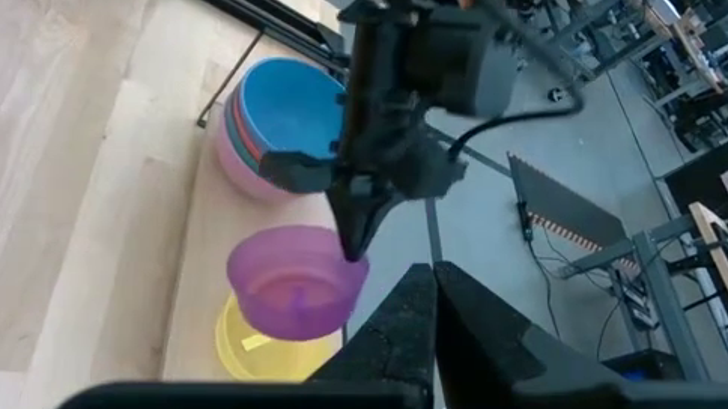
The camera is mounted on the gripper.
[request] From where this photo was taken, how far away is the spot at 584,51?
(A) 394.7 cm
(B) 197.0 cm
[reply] (A)
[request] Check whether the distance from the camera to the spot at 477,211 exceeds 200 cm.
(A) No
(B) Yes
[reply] (B)
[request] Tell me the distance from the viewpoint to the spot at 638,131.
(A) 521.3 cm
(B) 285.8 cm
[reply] (A)
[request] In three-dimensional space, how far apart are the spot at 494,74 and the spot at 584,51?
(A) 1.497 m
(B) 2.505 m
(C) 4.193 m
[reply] (C)
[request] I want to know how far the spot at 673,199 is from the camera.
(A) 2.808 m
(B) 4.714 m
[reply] (B)
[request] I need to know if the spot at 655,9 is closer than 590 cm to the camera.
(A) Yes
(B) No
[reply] (A)
